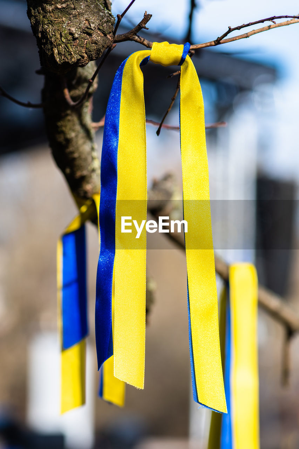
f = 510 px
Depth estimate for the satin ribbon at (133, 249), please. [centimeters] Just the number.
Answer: 41.7
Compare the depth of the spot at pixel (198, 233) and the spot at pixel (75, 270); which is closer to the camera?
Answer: spot at pixel (198, 233)
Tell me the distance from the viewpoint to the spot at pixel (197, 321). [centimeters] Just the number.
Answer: 41.5
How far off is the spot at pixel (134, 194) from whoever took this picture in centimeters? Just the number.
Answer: 42.4
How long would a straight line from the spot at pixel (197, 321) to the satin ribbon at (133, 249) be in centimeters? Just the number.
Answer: 7.7
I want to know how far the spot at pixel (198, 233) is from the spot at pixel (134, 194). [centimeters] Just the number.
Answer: 6.2
